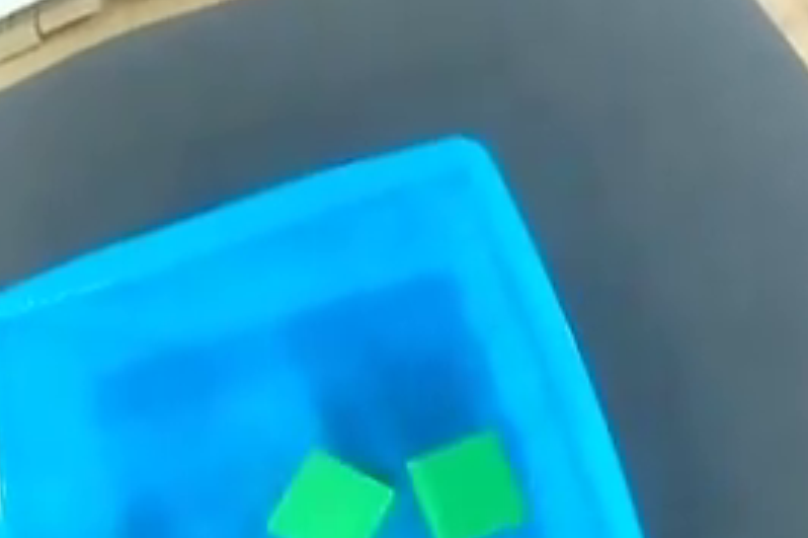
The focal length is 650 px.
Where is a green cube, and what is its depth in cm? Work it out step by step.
Location: (335, 509)
Edges: (290, 488), (372, 535)
Size in the image = √((372 − 290)² + (535 − 488)²) = 95 px
Real size ≈ 2.8 cm
Depth = focal length × real size / size in the image = 650 × 2.8 / 95 = 19.2 cm
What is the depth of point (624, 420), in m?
0.215
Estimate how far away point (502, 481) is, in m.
0.183
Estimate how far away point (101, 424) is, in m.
0.237
